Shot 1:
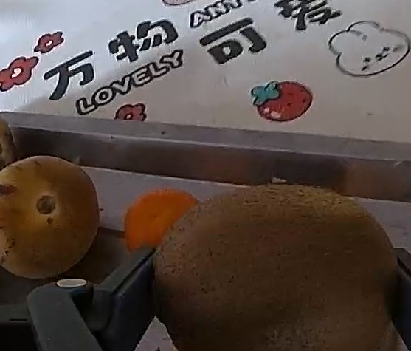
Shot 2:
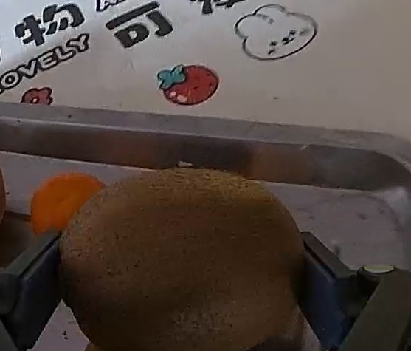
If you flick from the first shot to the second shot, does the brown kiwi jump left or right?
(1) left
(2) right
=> 1
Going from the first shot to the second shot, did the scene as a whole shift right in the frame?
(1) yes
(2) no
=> 2
